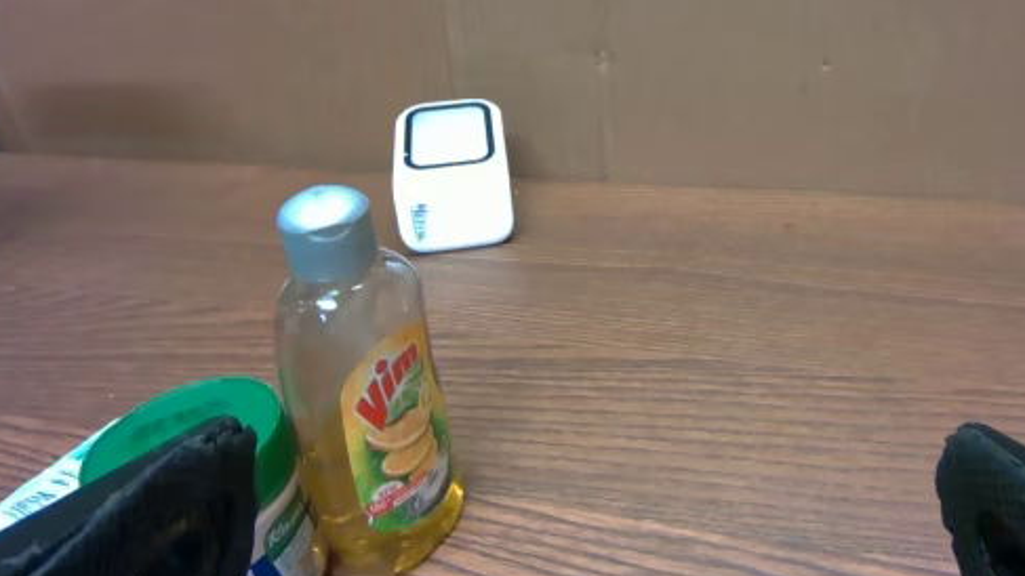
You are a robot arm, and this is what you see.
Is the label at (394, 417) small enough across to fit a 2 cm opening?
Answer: No
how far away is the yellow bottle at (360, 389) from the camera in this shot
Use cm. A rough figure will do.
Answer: Approx. 25 cm
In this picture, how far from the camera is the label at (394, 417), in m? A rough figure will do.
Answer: Approx. 0.26 m
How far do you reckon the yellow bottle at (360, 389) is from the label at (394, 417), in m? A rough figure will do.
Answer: Approx. 0.02 m
